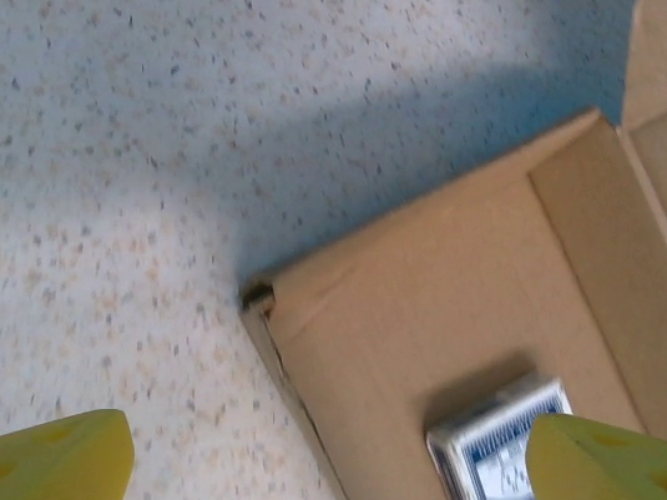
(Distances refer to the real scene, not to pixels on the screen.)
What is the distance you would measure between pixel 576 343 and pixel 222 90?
213 mm

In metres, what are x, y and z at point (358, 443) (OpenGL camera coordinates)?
(0.011, -0.083, -0.207)

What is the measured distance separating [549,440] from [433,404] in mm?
140

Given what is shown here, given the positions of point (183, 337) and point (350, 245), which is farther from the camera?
point (183, 337)

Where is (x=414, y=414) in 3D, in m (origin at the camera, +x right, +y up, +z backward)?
(0.036, -0.074, -0.217)

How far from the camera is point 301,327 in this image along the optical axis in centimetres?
20.4

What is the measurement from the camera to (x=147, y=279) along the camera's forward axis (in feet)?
0.610

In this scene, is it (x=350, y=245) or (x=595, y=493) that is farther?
(x=350, y=245)

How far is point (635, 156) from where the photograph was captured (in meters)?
0.206

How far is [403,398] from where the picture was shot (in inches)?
8.50

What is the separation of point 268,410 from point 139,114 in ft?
0.427

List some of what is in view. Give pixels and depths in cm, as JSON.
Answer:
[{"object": "card", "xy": [503, 471], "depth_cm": 20.5}]

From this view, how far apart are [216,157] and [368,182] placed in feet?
0.224

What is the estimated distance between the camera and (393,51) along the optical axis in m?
0.235

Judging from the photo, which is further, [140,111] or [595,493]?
[140,111]

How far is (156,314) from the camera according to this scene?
18.5cm

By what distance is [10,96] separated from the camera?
6.96 inches

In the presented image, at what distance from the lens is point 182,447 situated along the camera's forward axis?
0.600ft
